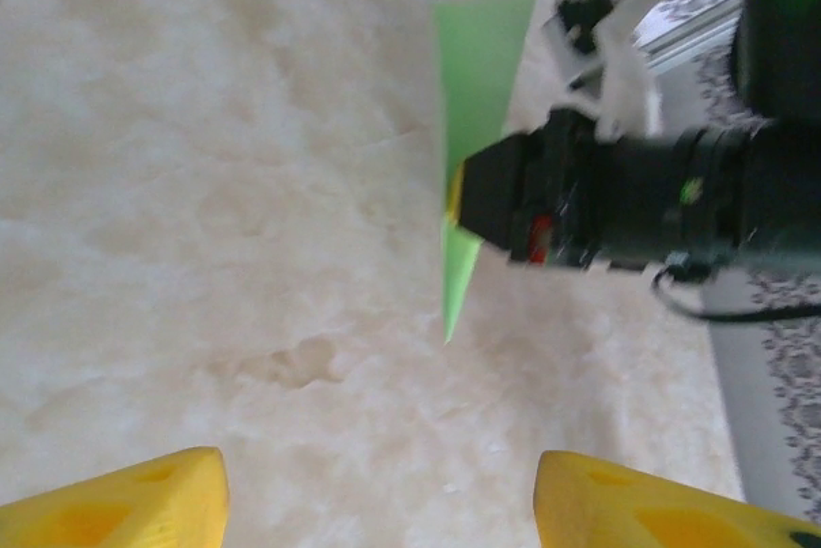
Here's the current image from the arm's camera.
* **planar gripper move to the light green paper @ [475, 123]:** 6 centimetres to the right and 1 centimetre up
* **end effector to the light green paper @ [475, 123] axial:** 29 centimetres
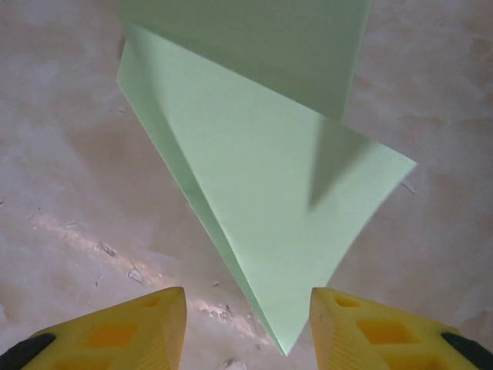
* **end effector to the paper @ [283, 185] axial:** 5 centimetres
